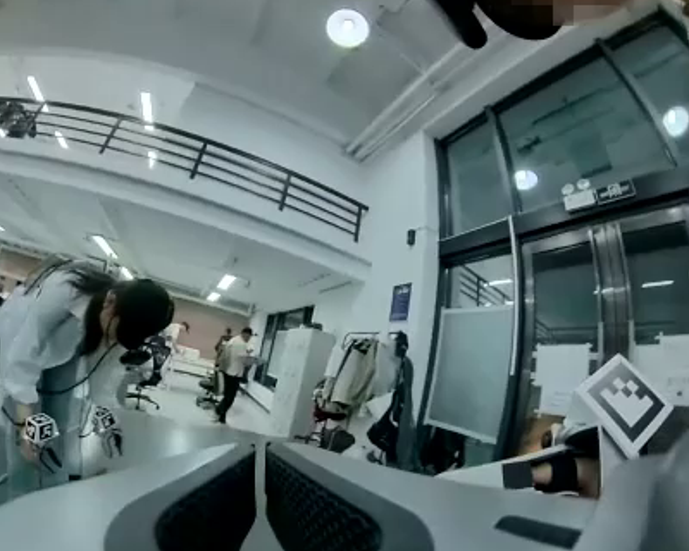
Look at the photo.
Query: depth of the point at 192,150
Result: 293.8 centimetres.
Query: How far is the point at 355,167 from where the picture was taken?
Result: I'd say 466.4 centimetres.
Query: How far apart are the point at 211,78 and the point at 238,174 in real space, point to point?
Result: Roughly 192.3 centimetres.
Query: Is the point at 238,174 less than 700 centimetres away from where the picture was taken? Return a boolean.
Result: True
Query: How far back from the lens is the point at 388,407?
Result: Somewhere near 235.0 centimetres.
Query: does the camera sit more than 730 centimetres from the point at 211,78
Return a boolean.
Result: False
